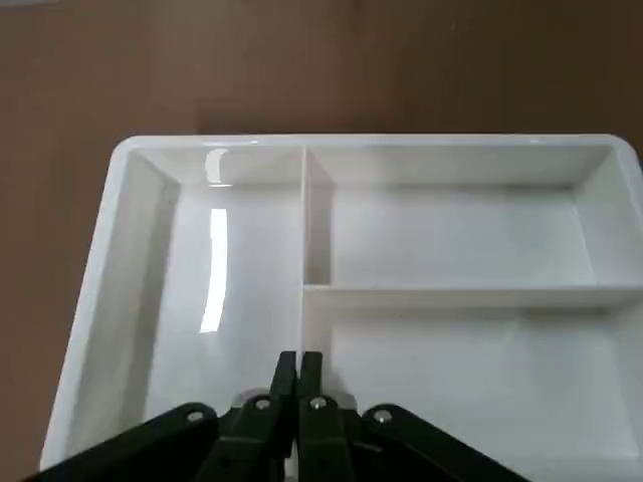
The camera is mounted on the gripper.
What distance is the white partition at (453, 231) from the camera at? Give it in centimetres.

20.0 centimetres

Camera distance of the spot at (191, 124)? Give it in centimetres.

24.4 centimetres

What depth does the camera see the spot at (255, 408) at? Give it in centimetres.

10.7 centimetres

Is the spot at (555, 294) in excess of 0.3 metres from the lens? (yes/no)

no

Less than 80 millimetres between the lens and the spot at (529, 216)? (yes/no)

no

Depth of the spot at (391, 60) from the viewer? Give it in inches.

9.5 inches

